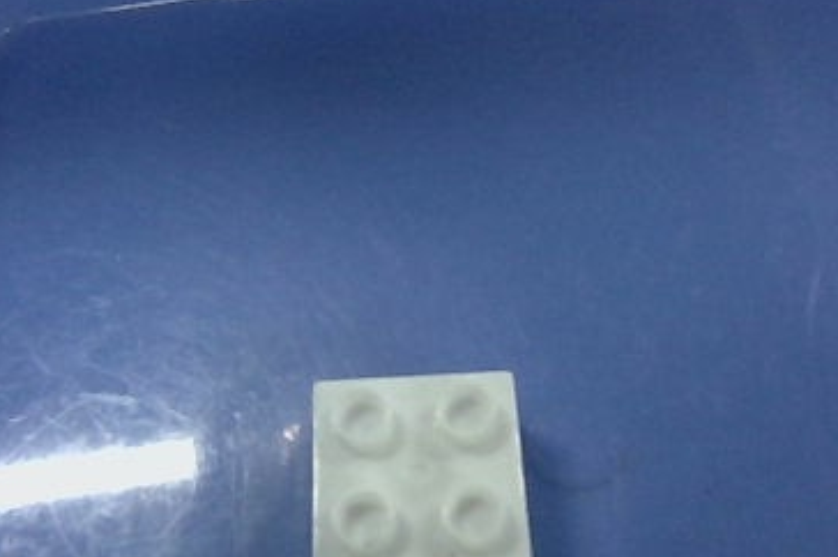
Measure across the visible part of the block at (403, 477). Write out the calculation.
Real size ≈ 3.1 cm
Edge pixels: (313, 481), (520, 474)
Size in pixels = sqrt((520 - 313)^2 + (481 - 474)^2) = 207 px
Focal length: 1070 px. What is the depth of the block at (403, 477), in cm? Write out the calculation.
Distance = focal length * real size / size in pixels = 1070 * 3.1 / 207 = 16.0 cm
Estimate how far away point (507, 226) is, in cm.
20.5
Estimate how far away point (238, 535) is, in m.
0.180
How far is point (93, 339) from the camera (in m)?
0.201
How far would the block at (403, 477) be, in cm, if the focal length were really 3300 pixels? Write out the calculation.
Distance = focal length * real size / size in pixels = 3300 * 3.1 / 207 = 49.4 cm
